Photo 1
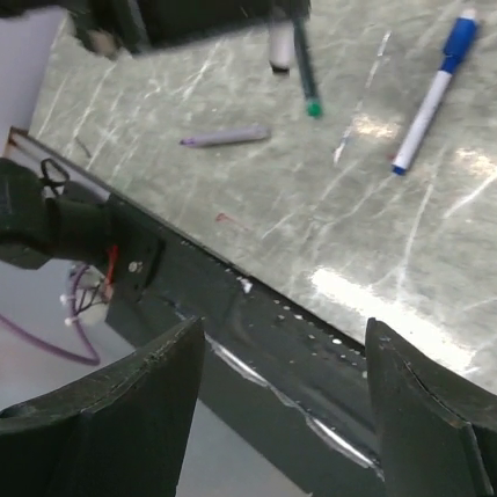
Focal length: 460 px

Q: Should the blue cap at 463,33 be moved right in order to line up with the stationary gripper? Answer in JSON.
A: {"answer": false}
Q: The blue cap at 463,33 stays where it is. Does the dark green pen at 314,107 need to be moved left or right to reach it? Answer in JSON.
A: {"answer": "right"}
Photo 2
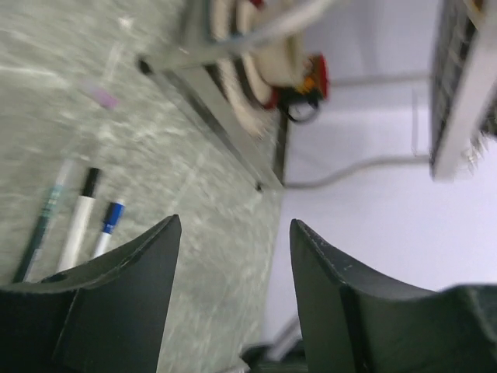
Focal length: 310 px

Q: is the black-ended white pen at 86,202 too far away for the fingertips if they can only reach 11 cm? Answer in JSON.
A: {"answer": true}
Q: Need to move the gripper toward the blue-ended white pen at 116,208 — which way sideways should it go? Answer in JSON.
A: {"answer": "left"}
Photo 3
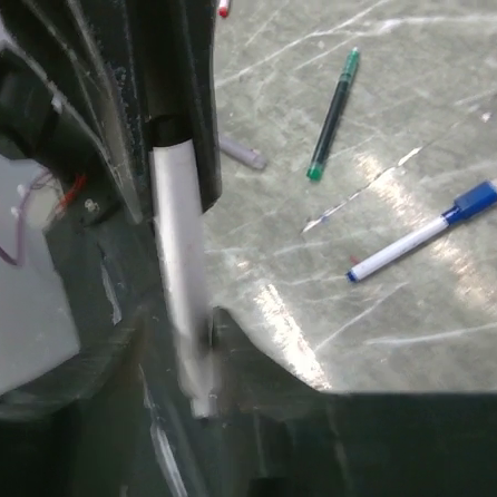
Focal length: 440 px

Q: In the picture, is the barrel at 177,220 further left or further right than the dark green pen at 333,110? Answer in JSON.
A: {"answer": "left"}
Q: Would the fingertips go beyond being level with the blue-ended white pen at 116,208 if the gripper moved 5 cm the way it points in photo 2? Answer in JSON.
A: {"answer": false}
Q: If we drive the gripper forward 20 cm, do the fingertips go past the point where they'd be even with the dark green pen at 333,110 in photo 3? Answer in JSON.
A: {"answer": false}
